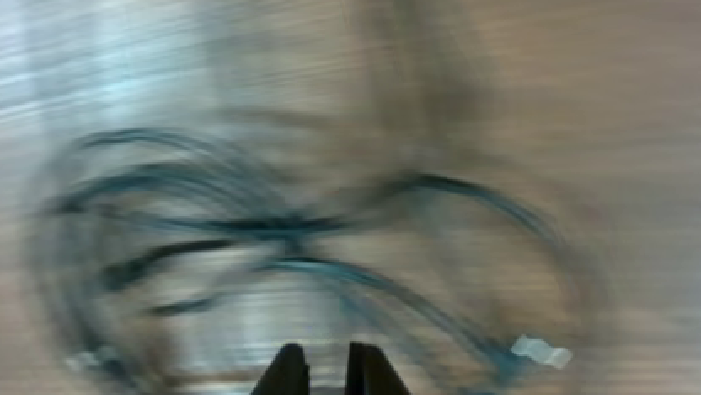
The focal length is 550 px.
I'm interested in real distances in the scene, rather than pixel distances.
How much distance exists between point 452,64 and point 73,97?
0.13 meters

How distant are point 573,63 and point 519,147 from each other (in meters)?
0.03

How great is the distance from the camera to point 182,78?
180 millimetres

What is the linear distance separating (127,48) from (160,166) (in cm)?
4.2

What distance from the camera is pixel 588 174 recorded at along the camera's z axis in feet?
0.53

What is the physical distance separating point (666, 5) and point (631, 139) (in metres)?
0.04

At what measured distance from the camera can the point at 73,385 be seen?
8.84 inches

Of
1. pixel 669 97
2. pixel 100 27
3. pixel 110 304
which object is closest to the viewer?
pixel 669 97

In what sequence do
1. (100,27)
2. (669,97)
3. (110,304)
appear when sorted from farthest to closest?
(110,304) → (100,27) → (669,97)

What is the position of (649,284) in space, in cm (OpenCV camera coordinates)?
(8.9, 2.6, 16.6)

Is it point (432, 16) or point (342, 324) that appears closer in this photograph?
point (432, 16)

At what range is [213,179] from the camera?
0.615 feet

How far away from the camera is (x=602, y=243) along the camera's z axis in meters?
0.17

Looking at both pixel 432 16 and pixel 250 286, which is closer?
pixel 432 16

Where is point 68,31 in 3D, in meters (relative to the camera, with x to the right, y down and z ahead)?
(-0.099, -0.058, 0.185)

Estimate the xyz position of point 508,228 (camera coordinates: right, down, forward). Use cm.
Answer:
(4.8, 0.9, 17.0)

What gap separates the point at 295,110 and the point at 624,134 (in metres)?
0.10

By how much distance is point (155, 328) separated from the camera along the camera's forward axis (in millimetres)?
208

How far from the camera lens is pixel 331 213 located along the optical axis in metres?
0.18

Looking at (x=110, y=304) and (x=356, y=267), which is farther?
(x=110, y=304)

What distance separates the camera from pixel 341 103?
0.17 meters

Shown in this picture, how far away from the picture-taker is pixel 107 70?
18.6 cm

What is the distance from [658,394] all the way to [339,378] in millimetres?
101
